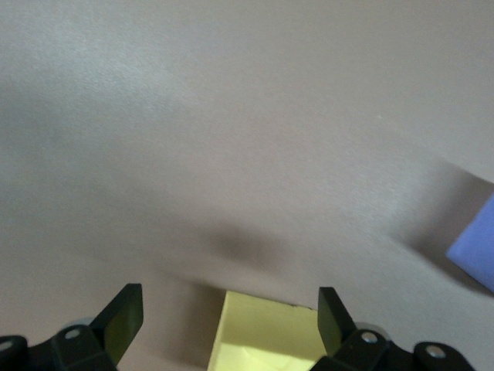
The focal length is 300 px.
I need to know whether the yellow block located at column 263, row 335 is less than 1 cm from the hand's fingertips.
no
